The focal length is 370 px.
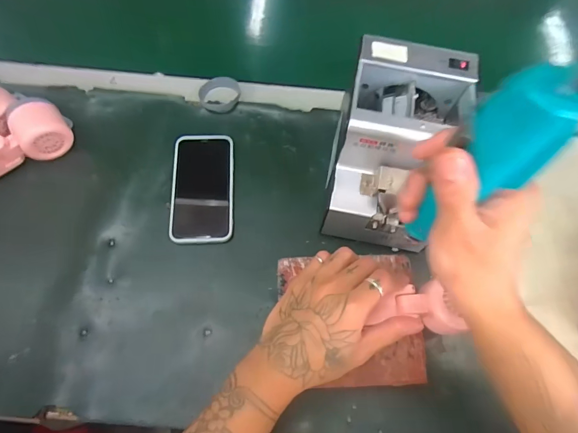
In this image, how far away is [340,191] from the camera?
0.395m

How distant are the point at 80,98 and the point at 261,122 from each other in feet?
0.800

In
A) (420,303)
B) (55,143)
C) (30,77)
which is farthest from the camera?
(30,77)

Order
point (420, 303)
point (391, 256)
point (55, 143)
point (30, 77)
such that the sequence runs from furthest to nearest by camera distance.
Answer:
point (30, 77)
point (55, 143)
point (391, 256)
point (420, 303)

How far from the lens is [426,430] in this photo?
38.3cm

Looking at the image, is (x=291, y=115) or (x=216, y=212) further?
(x=291, y=115)

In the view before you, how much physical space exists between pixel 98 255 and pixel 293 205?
23.9 centimetres

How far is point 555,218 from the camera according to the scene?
0.500 meters

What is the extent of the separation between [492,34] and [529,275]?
21.45 inches

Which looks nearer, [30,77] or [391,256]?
[391,256]

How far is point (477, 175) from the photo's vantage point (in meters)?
0.220

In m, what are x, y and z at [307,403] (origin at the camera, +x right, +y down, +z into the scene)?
(0.019, 0.198, 0.393)

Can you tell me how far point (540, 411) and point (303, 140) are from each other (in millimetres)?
376

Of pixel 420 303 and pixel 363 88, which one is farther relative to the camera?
pixel 363 88

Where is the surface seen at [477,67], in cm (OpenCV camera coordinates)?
(19.1, -15.2, 37.8)

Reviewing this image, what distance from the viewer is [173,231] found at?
0.444m

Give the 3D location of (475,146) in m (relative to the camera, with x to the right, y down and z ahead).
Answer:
(0.107, -0.040, 0.213)

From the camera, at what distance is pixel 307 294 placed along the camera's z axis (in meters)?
0.339

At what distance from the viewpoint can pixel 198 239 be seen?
1.456 ft

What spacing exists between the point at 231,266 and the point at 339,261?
144 millimetres

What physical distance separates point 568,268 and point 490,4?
557mm

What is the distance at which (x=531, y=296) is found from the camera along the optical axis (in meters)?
0.456

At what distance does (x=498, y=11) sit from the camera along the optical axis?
0.731m
